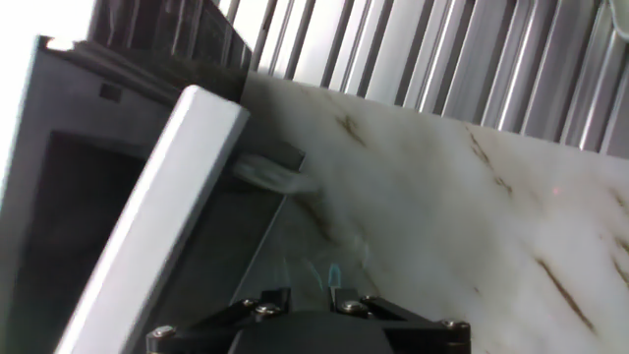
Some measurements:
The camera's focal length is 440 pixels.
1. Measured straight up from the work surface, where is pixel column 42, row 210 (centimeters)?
22.8 centimetres
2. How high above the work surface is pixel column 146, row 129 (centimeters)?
14.0 centimetres
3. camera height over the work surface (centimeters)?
46.0 centimetres
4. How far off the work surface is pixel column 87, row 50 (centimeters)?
26.0 centimetres
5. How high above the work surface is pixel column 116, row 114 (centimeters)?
18.3 centimetres
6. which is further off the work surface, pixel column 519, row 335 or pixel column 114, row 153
pixel column 114, row 153
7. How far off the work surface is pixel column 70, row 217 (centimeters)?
20.1 centimetres
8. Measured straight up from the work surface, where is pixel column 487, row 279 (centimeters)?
0.0 centimetres
